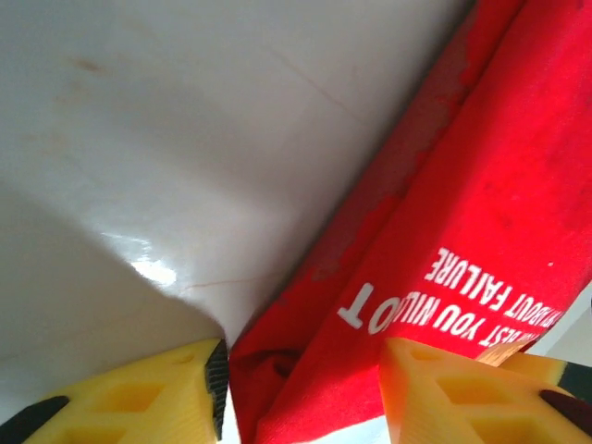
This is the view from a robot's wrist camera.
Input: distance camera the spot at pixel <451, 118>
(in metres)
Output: roughly 0.081m
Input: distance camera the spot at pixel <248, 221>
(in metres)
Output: roughly 0.074m
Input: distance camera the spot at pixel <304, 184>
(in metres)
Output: roughly 0.078m
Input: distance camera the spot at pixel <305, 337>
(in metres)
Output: roughly 0.089m
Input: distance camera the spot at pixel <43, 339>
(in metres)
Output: roughly 0.063m
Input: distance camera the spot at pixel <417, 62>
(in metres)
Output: roughly 0.077m
